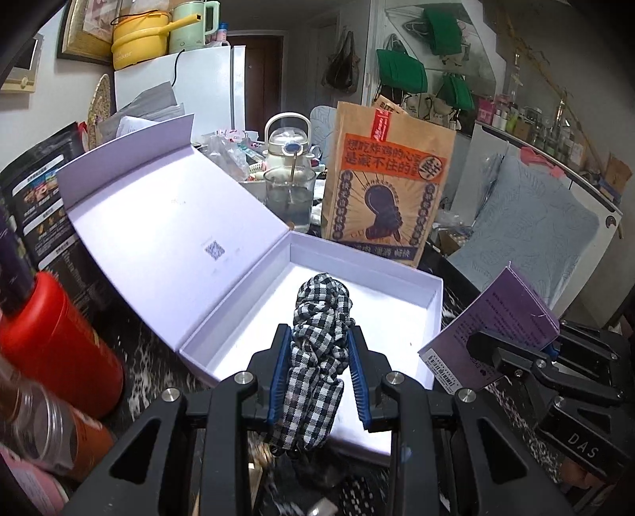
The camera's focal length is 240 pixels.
How far from pixel 479,329 is pixel 294,185 in mm?
~377 mm

Report the depth value at pixel 269,150. Report lengths in mm.
~437 mm

Of the two, pixel 479,329 and pixel 134,322, which one is farther back?
pixel 134,322

Which is farther from the spot the photo was taken from, pixel 119,287 or pixel 171,256?
pixel 171,256

Does pixel 294,185 or pixel 456,246 sit farther from the camera?
pixel 456,246

How far are pixel 119,287 and pixel 171,256 from each other in mm?
~67 mm

Between pixel 269,150 and pixel 456,246, what's the distance in mm?
~1348 mm

